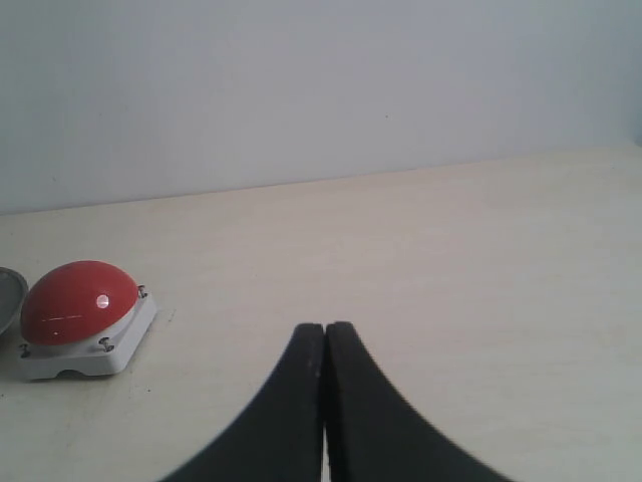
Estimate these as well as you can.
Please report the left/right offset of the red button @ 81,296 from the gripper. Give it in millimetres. 184 to the left
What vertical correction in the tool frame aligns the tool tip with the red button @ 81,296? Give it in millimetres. 116 down
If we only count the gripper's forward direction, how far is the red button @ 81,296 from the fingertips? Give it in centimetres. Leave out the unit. 24.5
